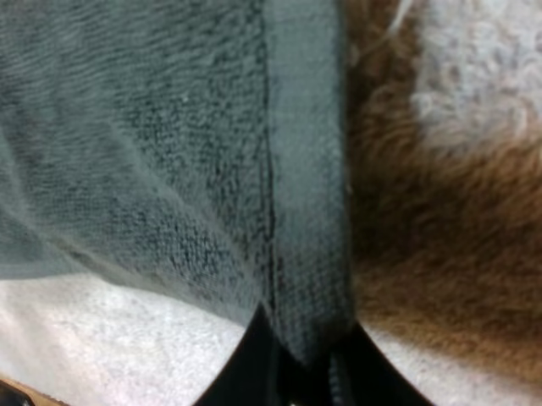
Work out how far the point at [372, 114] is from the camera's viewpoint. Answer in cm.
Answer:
9.5
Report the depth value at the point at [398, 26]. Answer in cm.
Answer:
8.5
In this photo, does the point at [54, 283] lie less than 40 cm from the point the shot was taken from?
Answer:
Yes.
